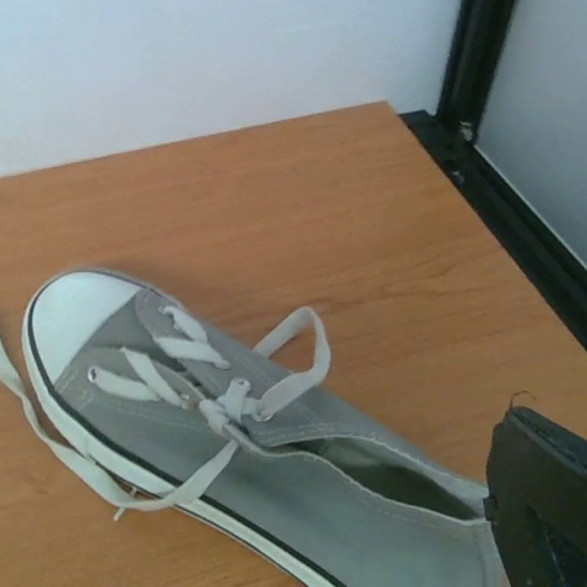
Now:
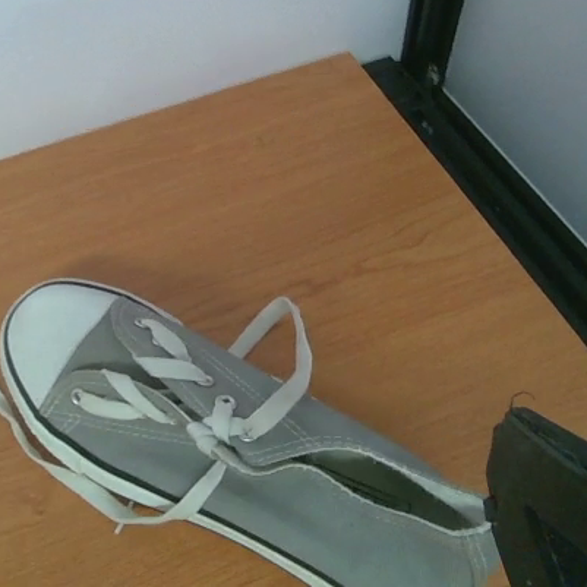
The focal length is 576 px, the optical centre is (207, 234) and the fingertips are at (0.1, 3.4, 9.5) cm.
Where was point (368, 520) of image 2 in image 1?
[377, 515]
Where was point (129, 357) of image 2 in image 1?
[149, 339]
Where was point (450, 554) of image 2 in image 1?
[462, 548]
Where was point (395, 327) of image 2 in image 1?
[417, 348]
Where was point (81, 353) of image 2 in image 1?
[102, 333]
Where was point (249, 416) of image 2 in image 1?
[262, 396]
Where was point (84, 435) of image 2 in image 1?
[95, 413]
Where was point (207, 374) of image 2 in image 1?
[225, 359]
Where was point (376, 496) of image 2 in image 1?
[386, 491]
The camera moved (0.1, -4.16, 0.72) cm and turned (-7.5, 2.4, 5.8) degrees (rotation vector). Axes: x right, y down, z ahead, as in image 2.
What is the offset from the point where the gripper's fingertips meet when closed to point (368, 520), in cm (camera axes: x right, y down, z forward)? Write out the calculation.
Same point in image 1: (377, 515)
Lens distortion: small
Corrected for the turn = (377, 515) rotated by (7.5, -2.4, -5.8) degrees = (365, 408)
Parallax in y = 408 - 520 = -112 px
Pixels from centre = 408 - 234 = 174 px
Depth = (focal length × move down - pixels from centre × move ahead) / parallax = (576 × (-4.16) - 174 × 0.72) / (-112) = (-2396.16 - 125.28) / (-112) = -2521.44 / (-112) = 22.5 cm
Right of the camera ≈ 6.4 cm
Down from the camera ≈ 11.3 cm
From the fingertips = (right, down, depth) - fingertips = (6.4, 11.3, 22.5) - (0.1, 3.4, 9.5) = (6.3, 7.9, 13.0) cm
If I closed now, would that point be between the fingertips? no
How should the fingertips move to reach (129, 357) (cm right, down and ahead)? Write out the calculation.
Same point in image 1: (149, 339)
Lens distortion: small
Corrected for the turn = (149, 339) rotated by (7.5, -2.4, -5.8) degrees = (133, 269)
Parallax in y = 269 - 357 = -88 px
Pixels from centre = 269 - 234 = 35 px
Depth = (focal length × move down - pixels from centre × move ahead) / parallax = (576 × (-4.16) - 35 × 0.72) / (-88) = (-2396.16 - 25.2) / (-88) = -2421.36 / (-88) = 27.5 cm
Right of the camera = (x - centre x) × depth / focal length = (129 - 207) × 27.5 / 576 = -3.7 cm
Down from the camera = (y - centre y) × depth / focal length = (357 - 234) × 27.5 / 576 = 5.9 cm
From the fingertips = (right, down, depth) - fingertips = (-3.7, 5.9, 27.5) - (0.1, 3.4, 9.5) = (-3.8, 2.5, 18.0) cm
If I closed now, would that point be between the fingertips? no
